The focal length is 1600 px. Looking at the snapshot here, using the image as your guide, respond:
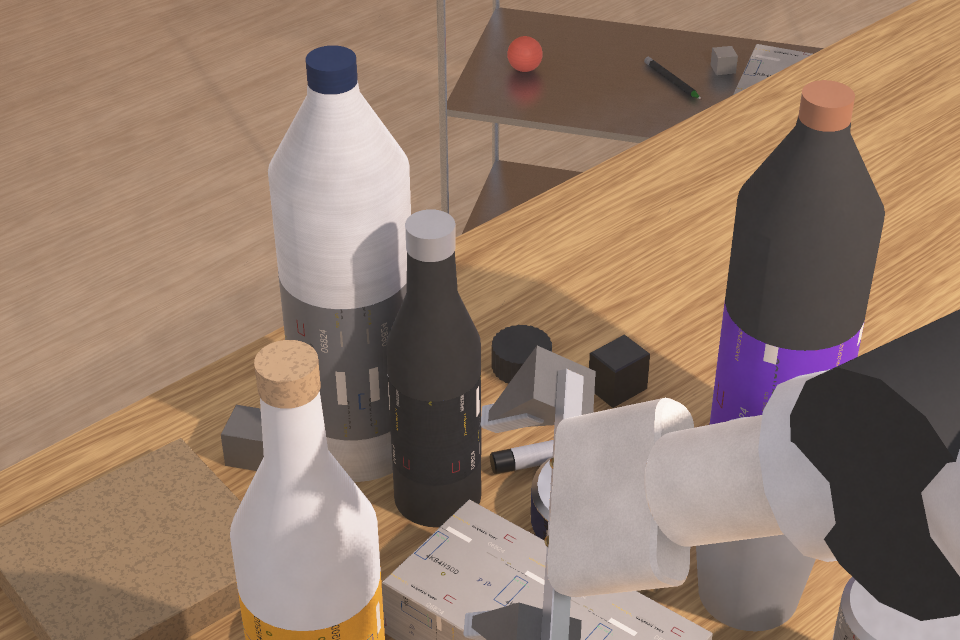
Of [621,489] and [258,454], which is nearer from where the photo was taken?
[621,489]

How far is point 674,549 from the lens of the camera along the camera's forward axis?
25.05 inches

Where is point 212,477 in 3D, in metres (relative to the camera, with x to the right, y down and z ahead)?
(-0.180, 0.106, 1.079)

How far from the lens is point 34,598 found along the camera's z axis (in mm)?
999

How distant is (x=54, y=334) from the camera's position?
8.667 ft

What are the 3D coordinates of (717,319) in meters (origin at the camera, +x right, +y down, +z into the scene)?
(0.185, 0.000, 1.249)

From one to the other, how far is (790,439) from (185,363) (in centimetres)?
209.9

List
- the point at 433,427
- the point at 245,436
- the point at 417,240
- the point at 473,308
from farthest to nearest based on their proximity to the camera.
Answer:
1. the point at 473,308
2. the point at 245,436
3. the point at 433,427
4. the point at 417,240

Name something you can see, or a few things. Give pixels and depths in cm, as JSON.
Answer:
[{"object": "bottle", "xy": [798, 258], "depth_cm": 94.0}]

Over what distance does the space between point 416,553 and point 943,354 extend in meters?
0.53

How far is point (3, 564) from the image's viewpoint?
3.347 feet

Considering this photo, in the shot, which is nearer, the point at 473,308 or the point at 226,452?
the point at 226,452

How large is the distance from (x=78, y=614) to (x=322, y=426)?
11.83 inches

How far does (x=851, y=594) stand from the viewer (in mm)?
892

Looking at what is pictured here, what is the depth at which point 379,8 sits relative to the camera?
348.3cm

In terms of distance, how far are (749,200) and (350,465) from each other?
337 mm

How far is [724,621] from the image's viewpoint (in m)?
1.01

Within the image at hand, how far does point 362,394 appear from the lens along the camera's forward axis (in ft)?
3.49
